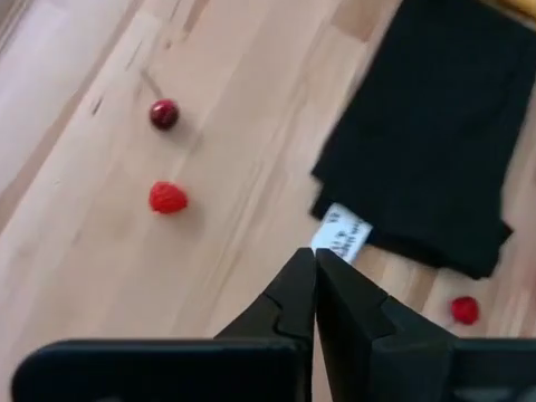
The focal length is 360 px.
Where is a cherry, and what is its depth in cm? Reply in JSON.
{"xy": [163, 114], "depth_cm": 25.9}
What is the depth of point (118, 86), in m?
0.269
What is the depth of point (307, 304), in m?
0.070
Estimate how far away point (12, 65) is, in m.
0.258
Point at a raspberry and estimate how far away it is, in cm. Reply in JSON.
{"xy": [169, 200], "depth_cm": 25.1}
